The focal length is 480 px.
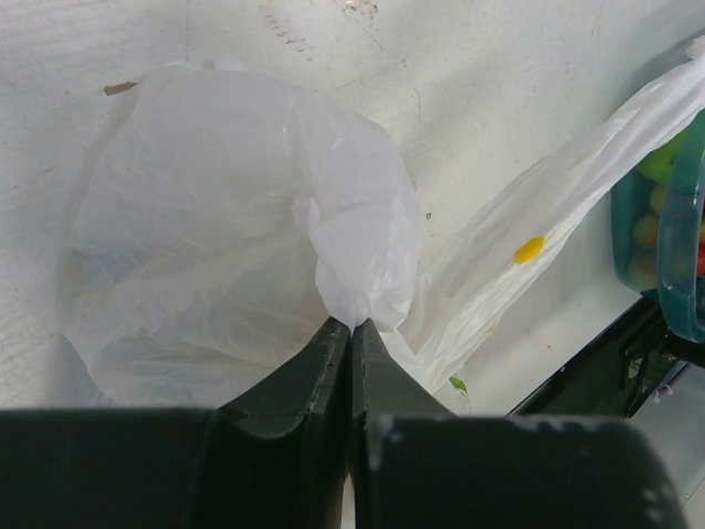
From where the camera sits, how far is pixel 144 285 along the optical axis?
20.9 centimetres

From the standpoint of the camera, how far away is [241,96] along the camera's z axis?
20.7 cm

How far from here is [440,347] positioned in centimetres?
16.2

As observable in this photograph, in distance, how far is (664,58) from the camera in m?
0.40

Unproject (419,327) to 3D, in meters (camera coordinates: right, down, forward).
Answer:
(0.023, 0.022, 0.165)

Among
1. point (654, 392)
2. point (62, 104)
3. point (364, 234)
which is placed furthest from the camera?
point (654, 392)

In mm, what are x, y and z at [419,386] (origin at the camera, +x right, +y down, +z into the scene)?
(13, 23, 88)

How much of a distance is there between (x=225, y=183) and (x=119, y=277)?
6.4cm

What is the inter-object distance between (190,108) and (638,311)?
515 millimetres

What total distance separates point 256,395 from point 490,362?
33.9 cm

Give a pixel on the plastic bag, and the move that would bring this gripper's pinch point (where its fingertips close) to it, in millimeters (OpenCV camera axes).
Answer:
[224, 220], offset (-55, -37, 56)

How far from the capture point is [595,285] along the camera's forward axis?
0.45 metres

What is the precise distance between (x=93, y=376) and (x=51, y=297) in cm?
3.9

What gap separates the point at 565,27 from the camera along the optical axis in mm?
326

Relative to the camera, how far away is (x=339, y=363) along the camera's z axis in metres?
0.11

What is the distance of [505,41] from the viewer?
0.30 metres

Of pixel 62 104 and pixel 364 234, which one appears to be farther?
pixel 62 104

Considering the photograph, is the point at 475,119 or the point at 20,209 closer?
the point at 20,209
